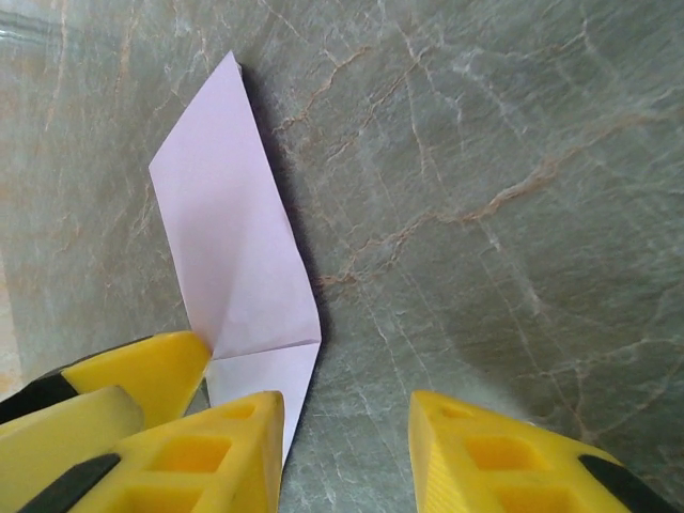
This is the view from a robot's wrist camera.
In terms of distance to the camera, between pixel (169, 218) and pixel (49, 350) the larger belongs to pixel (49, 350).
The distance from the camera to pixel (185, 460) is 7.3 centimeters.
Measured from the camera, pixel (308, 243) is 13.9 centimeters away.
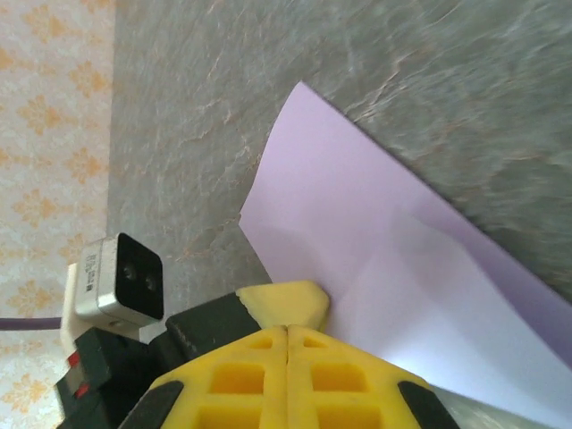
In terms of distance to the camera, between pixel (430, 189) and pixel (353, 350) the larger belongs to pixel (430, 189).
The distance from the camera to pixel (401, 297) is 13.7 centimeters.
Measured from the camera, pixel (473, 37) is 11.8 centimeters away.
